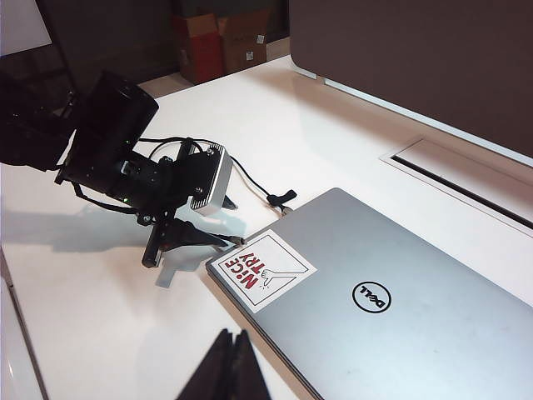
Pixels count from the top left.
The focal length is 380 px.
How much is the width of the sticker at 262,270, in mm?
88 mm
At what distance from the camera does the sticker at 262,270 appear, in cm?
44.2 cm
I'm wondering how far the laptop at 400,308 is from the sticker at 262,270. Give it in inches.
6.1 in
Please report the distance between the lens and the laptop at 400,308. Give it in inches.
15.5 in
